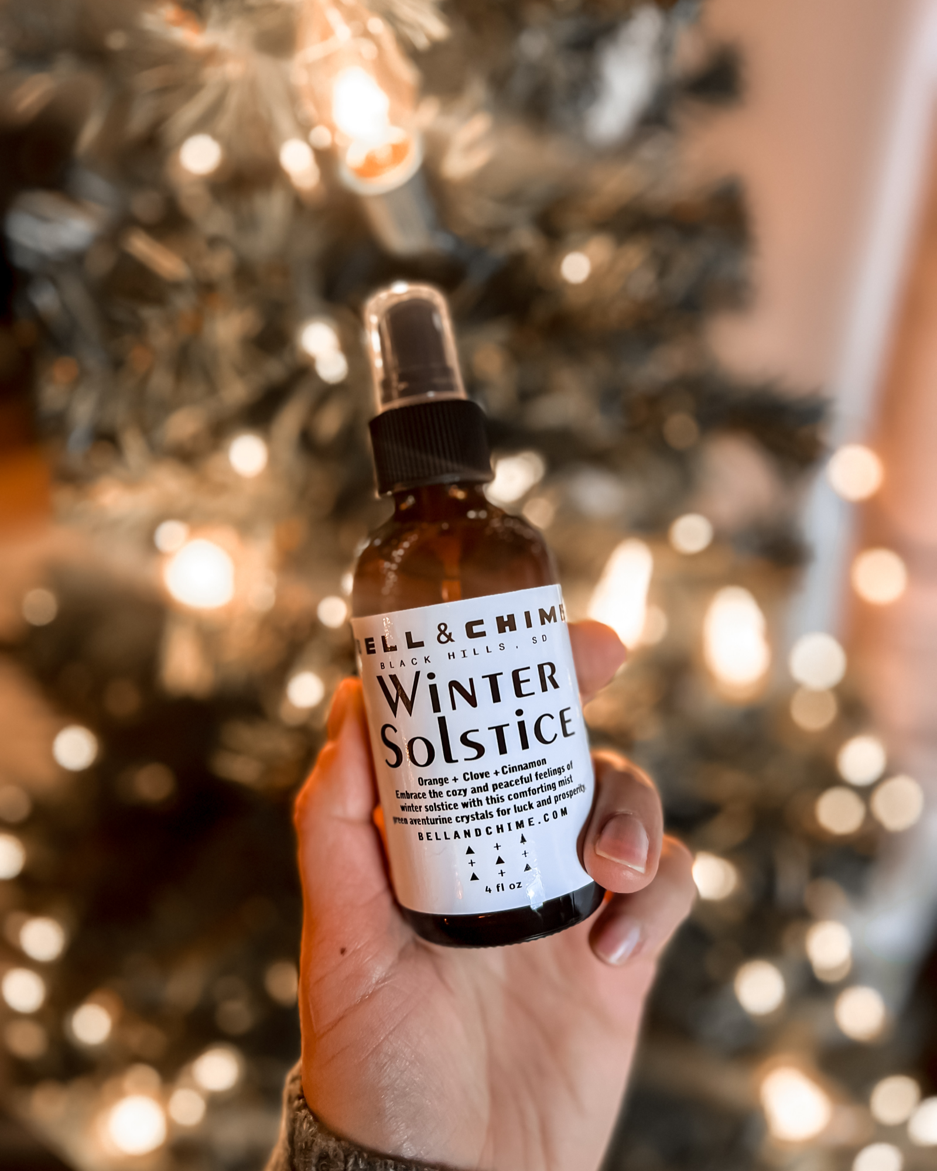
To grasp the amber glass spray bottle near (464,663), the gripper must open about 4.3 centimetres.
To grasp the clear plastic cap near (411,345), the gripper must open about 2.1 centimetres.
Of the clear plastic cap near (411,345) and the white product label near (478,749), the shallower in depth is the white product label.
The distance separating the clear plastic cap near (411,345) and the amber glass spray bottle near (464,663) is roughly 8.0 centimetres.
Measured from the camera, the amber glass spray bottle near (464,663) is 16.6 centimetres away.
